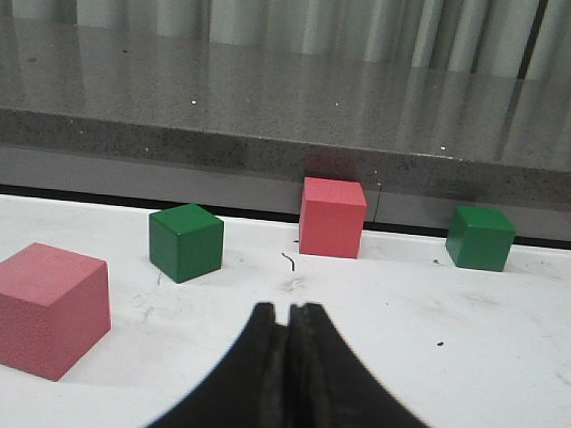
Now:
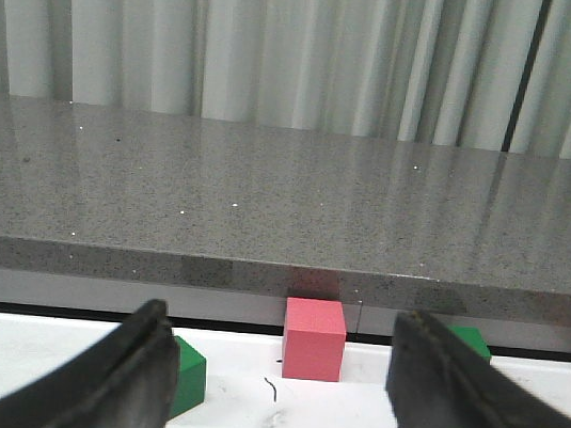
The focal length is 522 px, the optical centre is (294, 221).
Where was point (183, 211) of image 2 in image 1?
[194, 102]
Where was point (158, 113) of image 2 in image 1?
[164, 36]
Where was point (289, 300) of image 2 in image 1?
[307, 179]
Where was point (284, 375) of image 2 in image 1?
[301, 251]
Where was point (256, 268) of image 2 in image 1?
[272, 146]
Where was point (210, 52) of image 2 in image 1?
out of view
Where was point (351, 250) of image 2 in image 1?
[370, 136]
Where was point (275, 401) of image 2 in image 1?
[294, 271]
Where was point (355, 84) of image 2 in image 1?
[369, 5]
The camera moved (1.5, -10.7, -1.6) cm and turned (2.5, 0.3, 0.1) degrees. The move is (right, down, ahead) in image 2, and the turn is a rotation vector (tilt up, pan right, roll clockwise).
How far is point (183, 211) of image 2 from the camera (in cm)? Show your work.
In image 1: (194, 102)
Lens distortion: small
Without the rotation = (194, 102) rotated by (-2.5, -0.3, -0.1) degrees = (192, 126)
Parallax in y = 126 − 211 = -85 px
Pixels from centre = 126 − 221 = -95 px
Depth = (focal length × move down − pixels from centre × move ahead) / parallax = (522 × (-10.7) − (-95) × (-1.6)) / (-85) = (-5585.4 − 152) / (-85) = -5737.4 / (-85) = 67.5 cm
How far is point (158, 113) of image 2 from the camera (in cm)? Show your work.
In image 1: (164, 36)
Lens distortion: small
Without the rotation = (164, 36) rotated by (-2.5, -0.3, -0.1) degrees = (163, 61)
Parallax in y = 61 − 113 = -52 px
Pixels from centre = 61 − 221 = -160 px
Depth = (focal length × move down − pixels from centre × move ahead) / parallax = (522 × (-10.7) − (-160) × (-1.6)) / (-52) = (-5585.4 − 256) / (-52) = -5841.4 / (-52) = 112.3 cm
